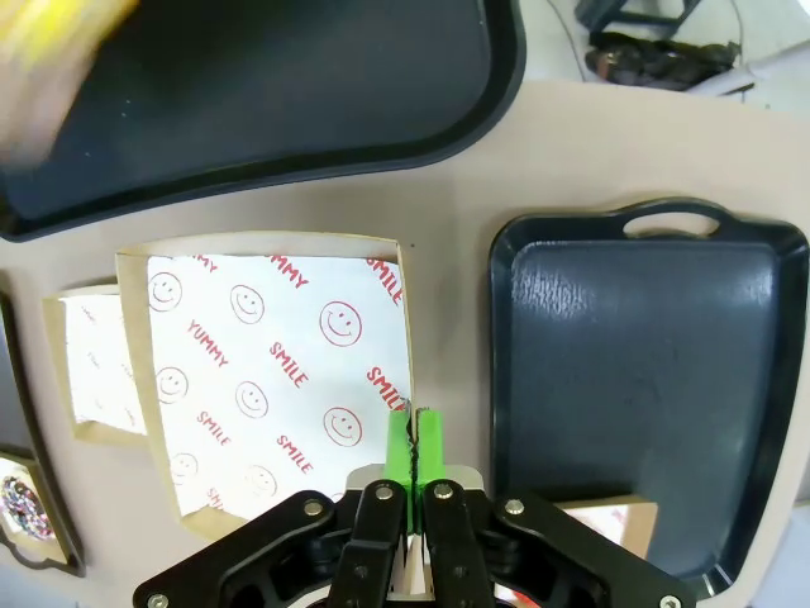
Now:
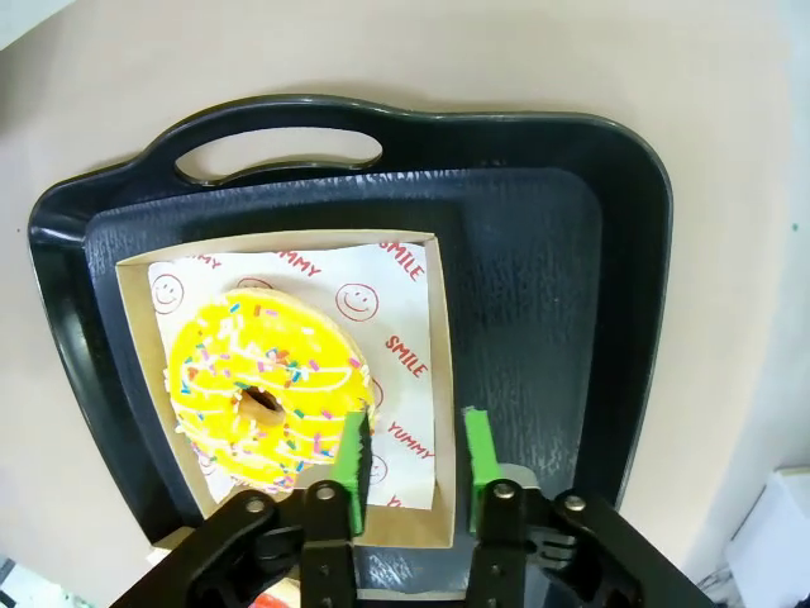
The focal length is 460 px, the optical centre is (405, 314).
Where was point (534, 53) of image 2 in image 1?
[756, 190]
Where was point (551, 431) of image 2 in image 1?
[756, 377]
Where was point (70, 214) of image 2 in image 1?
[521, 239]
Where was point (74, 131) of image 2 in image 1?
[511, 180]
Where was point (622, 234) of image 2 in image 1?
[787, 272]
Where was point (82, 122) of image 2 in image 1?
[521, 176]
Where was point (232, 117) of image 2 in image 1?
[683, 204]
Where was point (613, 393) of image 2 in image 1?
[785, 349]
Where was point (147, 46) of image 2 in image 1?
[582, 141]
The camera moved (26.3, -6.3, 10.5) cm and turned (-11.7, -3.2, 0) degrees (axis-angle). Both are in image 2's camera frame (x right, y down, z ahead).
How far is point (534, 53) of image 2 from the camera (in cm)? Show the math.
In image 1: (756, 190)
Lens distortion: too large to triangulate
Depth ≈ 14.8 cm
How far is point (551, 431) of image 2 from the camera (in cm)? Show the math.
In image 1: (756, 377)
Lens distortion: too large to triangulate
Depth ≈ 20.6 cm
